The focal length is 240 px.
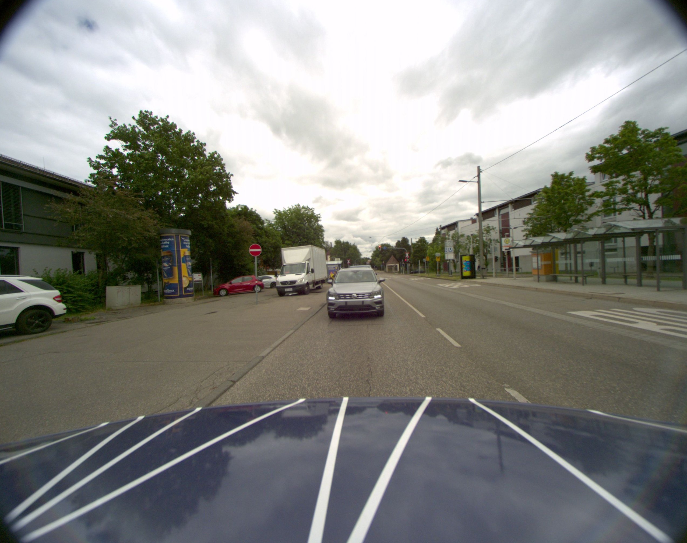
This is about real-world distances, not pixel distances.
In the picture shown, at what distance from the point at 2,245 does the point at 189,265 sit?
8.50 metres

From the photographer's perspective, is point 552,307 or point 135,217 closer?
point 552,307

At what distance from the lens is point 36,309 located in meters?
7.46

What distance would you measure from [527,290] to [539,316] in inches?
244

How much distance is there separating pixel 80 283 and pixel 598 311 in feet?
67.5

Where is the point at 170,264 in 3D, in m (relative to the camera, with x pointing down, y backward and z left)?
(-0.37, -13.46, 9.43)

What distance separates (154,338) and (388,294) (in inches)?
471

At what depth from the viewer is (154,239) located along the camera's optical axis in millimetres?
14325

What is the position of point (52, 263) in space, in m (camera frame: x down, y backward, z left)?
(-0.48, -14.64, 17.15)

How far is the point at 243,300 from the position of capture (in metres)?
15.7

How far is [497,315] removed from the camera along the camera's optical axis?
8.12 m

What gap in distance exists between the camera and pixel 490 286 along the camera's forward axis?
16.9 metres

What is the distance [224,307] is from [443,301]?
1086 centimetres

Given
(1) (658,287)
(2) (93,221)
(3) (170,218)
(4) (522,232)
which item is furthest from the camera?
(4) (522,232)

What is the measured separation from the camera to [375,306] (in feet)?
24.4

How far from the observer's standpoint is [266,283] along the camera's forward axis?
25.2 meters

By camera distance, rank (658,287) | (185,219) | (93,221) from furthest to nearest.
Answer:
(185,219), (93,221), (658,287)

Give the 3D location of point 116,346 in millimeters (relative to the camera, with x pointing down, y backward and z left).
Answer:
(1881, -6206, 5709)

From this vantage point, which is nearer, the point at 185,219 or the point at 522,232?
the point at 185,219

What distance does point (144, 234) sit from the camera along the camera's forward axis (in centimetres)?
1254

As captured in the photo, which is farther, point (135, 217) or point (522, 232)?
point (522, 232)

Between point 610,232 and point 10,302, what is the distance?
67.9ft

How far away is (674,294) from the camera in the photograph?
28.4ft
